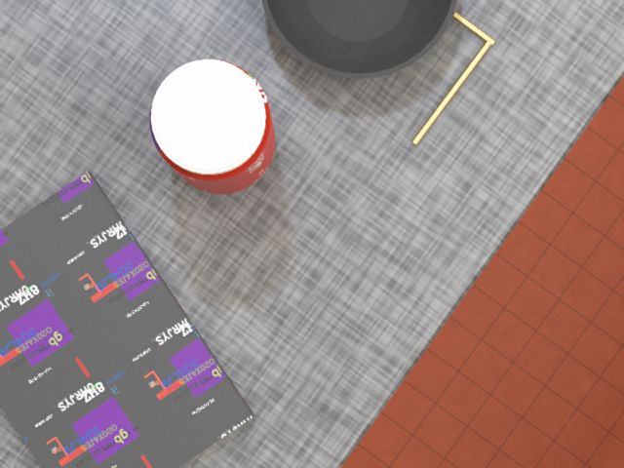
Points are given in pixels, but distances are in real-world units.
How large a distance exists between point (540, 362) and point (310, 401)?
717 mm

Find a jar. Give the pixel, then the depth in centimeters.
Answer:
(214, 126), 89.2 centimeters

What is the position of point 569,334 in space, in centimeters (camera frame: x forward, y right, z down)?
(171.2, 25.1, 9.8)

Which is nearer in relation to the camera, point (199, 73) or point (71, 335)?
point (199, 73)

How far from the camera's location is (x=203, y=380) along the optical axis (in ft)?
3.344

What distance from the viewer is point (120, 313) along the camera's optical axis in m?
1.021

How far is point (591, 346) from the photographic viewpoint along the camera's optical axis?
1.712 meters

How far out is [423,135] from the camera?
1033 mm

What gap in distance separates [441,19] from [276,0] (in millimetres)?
96

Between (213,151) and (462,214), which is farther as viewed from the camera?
(462,214)

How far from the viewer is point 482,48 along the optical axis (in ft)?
3.395

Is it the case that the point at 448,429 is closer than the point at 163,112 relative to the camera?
No

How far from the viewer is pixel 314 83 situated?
1037 mm

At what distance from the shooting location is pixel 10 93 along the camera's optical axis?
1.037 metres

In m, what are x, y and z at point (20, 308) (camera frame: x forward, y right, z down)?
(1.021, -0.169, 0.043)

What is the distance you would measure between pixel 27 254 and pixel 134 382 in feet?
0.317

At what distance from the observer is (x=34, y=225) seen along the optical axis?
1.023m

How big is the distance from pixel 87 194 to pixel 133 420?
0.134 m
